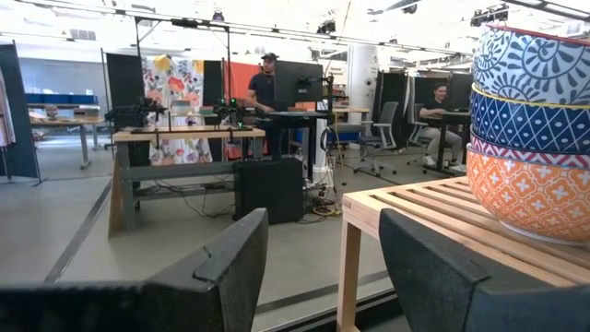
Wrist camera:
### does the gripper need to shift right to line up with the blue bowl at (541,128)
Yes

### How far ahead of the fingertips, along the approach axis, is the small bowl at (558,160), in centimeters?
7.6 cm

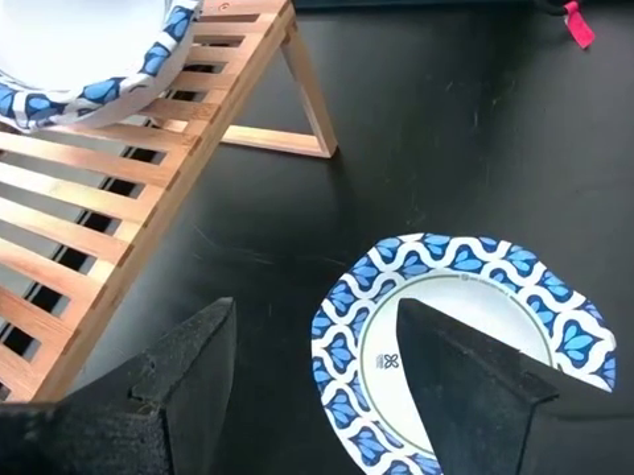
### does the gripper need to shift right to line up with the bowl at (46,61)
No

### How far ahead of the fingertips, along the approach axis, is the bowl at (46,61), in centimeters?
22.7 cm

